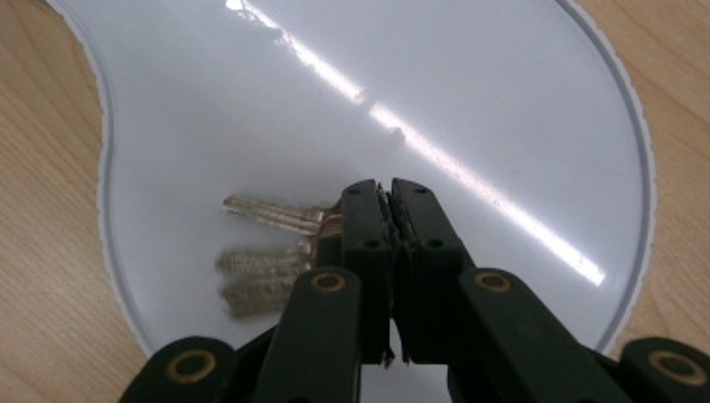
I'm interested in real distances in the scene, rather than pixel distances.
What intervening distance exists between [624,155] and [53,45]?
0.612 ft

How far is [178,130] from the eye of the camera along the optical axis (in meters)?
0.127

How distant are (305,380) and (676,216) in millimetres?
146

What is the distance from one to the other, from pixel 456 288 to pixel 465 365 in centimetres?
1.2

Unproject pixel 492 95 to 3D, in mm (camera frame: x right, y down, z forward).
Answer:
(42, -33, 128)

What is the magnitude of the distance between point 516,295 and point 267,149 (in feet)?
0.286

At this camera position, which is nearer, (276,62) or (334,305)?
(334,305)

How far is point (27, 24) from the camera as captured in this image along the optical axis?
0.135 m

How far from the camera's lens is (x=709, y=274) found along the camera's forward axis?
0.142 meters

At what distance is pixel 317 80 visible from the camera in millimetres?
128

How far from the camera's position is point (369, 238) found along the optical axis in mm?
82

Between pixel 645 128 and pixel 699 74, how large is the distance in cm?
3.6

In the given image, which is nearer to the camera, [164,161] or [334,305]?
[334,305]

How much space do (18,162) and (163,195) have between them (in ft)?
0.183

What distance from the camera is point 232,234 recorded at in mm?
130

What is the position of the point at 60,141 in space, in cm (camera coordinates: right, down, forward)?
(-9.9, -2.0, 13.7)

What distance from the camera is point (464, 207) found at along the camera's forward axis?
131mm

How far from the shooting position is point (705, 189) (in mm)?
140

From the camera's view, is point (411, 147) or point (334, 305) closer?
point (334, 305)

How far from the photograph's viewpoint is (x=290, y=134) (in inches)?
5.09

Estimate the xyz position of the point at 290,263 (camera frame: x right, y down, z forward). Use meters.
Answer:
(-0.020, 0.019, 0.131)
